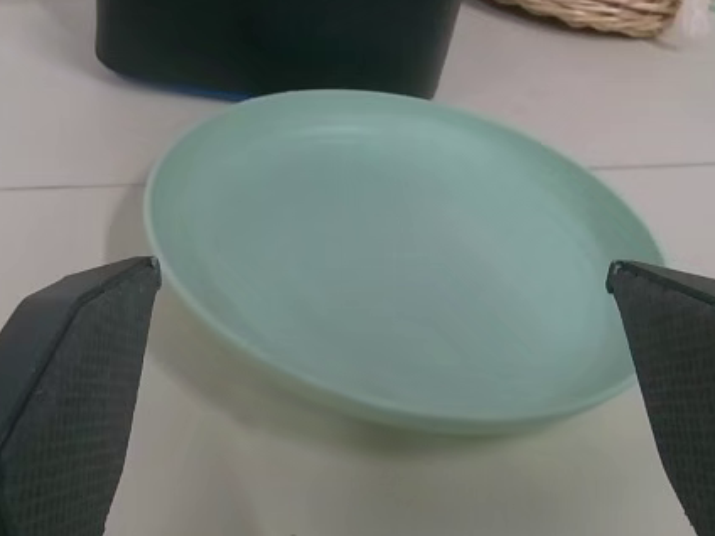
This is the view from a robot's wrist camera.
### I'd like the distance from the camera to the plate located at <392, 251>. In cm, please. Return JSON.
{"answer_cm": 26}

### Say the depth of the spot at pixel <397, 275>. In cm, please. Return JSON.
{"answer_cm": 25}

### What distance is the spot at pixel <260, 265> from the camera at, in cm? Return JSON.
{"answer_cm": 24}

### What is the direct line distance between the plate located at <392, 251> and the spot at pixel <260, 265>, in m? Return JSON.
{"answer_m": 0.05}

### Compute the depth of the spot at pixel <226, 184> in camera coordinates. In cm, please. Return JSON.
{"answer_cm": 26}

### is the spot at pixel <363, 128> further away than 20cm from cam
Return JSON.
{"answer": true}

